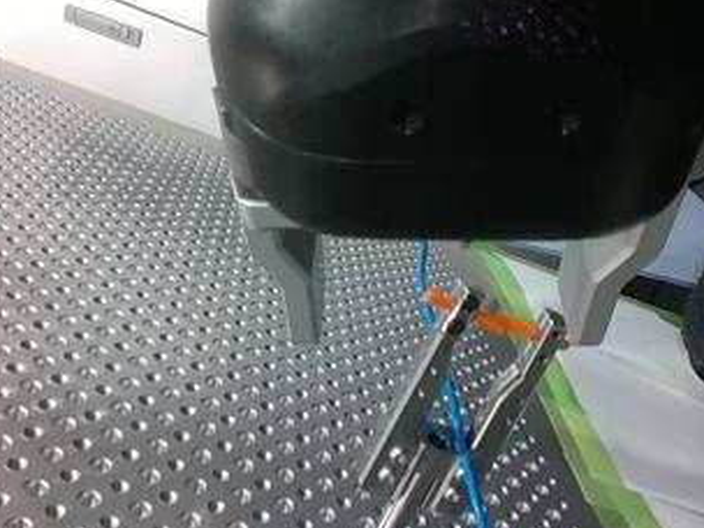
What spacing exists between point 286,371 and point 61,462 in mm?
147

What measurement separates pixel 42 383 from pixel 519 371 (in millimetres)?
244

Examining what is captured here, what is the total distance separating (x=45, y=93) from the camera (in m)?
0.694

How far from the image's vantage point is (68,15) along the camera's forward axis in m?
1.117

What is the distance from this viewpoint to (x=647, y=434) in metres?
0.546

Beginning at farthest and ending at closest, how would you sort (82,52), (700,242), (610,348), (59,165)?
(82,52) → (700,242) → (610,348) → (59,165)

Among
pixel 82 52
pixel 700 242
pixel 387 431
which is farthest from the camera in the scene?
pixel 82 52

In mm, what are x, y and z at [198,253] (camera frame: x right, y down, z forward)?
(-111, -7, 515)

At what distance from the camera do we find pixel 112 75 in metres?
1.160

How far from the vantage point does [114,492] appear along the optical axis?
290mm

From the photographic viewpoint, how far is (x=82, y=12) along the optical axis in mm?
1119

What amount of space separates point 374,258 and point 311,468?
1.038 ft

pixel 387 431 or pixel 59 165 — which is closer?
pixel 387 431

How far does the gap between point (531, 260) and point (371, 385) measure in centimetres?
48.8

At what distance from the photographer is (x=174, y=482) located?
0.307 meters

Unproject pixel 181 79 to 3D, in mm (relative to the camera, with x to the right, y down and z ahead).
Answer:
(-276, -299, 1179)

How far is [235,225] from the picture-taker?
1.935ft

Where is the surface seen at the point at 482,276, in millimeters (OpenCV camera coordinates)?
(135, 13, 718)

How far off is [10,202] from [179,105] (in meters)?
0.751

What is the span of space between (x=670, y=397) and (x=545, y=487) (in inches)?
12.43

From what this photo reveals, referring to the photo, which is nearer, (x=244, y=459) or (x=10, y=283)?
(x=244, y=459)

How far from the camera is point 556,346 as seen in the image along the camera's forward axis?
0.557ft

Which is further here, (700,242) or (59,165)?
(700,242)
